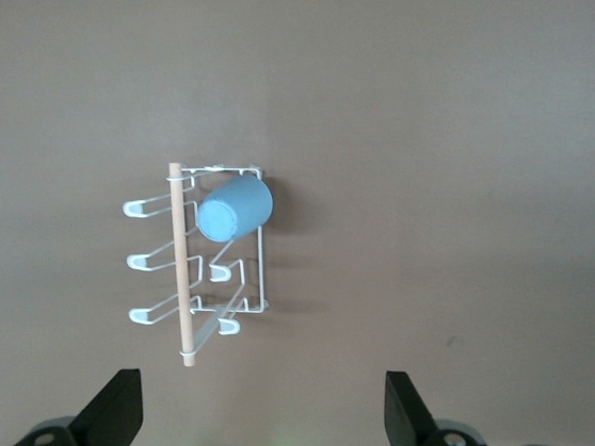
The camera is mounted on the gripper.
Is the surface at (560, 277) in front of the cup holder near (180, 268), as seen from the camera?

No.

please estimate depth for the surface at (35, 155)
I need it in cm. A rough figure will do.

About 67 cm.

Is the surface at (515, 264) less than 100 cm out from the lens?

Yes.

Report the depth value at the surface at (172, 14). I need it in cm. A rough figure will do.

About 61 cm.

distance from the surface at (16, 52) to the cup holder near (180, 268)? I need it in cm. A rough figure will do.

About 47 cm.

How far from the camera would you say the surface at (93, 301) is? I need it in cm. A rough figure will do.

About 70 cm.

